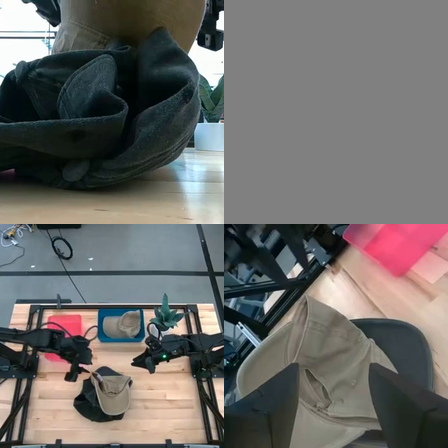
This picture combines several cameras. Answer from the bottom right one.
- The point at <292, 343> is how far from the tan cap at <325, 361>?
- 5 centimetres
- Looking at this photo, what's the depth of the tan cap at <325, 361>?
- 28 centimetres
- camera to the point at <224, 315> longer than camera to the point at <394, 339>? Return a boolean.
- true
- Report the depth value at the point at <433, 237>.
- 39 centimetres
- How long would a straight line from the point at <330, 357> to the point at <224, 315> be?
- 47 centimetres
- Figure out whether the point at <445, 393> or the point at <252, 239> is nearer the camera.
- the point at <252, 239>
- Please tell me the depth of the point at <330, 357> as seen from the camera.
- 28 centimetres
